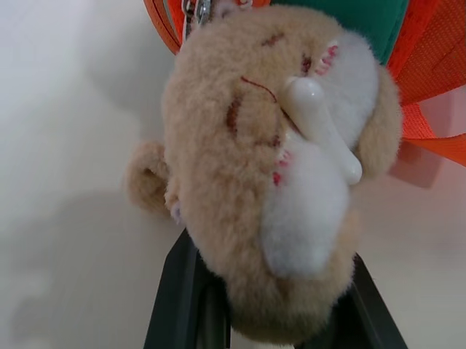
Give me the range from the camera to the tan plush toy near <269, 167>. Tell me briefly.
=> About 5.8 cm.
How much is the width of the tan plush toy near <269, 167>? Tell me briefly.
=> I'd estimate 4.6 cm.
